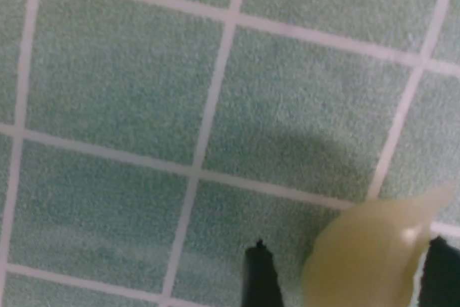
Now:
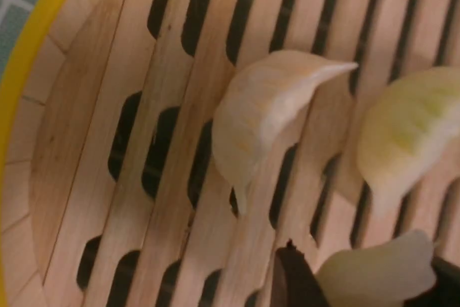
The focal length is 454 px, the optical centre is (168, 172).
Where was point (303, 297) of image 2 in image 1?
on the gripper
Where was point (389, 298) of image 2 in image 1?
moved
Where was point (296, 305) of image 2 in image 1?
on the gripper
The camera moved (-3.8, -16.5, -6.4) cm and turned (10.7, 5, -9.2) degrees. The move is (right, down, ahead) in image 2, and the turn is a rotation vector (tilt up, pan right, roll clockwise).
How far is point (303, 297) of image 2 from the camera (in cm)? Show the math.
Match in image 1: it moves with the camera, so can't triangulate
Depth by eye ≈ 9.1 cm
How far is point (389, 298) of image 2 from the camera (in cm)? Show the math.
Match in image 1: it moved, so can't triangulate
Depth by eye ≈ 9.4 cm
